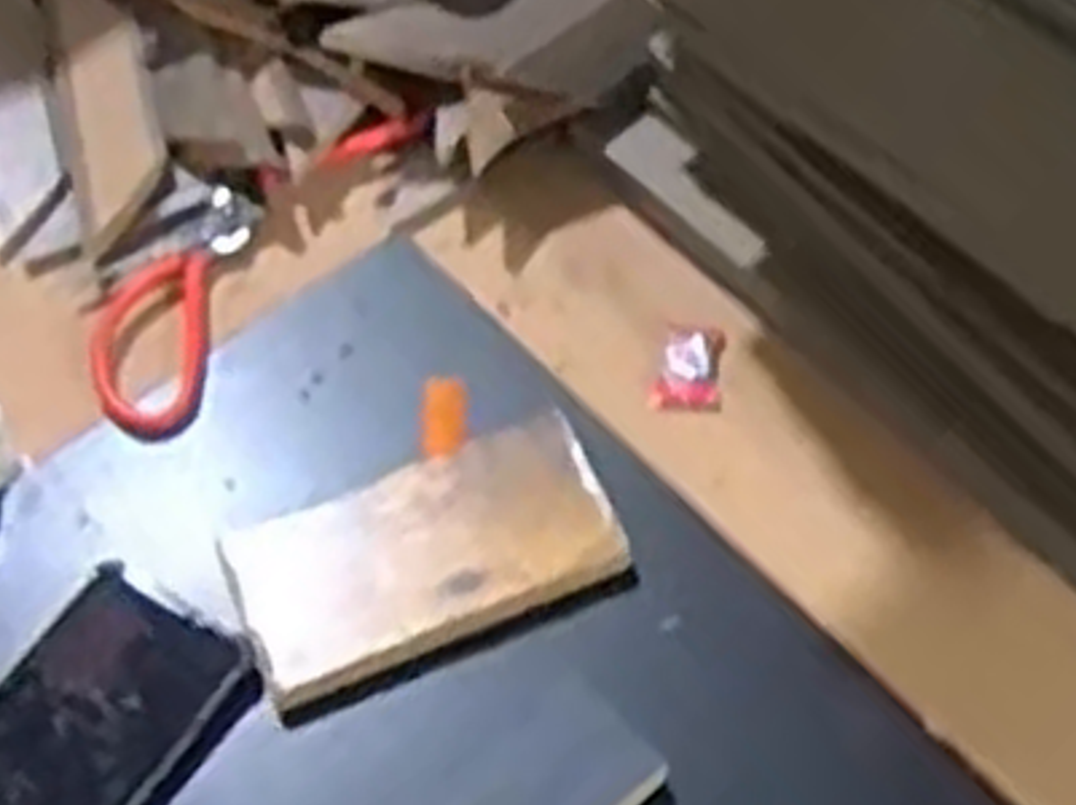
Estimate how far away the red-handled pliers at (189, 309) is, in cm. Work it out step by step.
Opposite edges: (218, 184), (137, 439)
Real span parallel to the image plane: about 12.1 cm
Span in the image = sqrt((218 - 137)^2 + (439 - 184)^2) = 268 px
Focal length: about 1800 px
Distance from the camera = focal length * real span / span in the image = 1800 * 12.1 / 268 = 81.3 cm
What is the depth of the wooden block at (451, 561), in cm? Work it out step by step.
Opposite edges: (244, 628), (600, 486)
Real span parallel to the image plane: about 15.6 cm
Span in the image = sqrt((600 - 244)^2 + (628 - 486)^2) = 383 px
Distance from the camera = focal length * real span / span in the image = 1800 * 15.6 / 383 = 73.3 cm
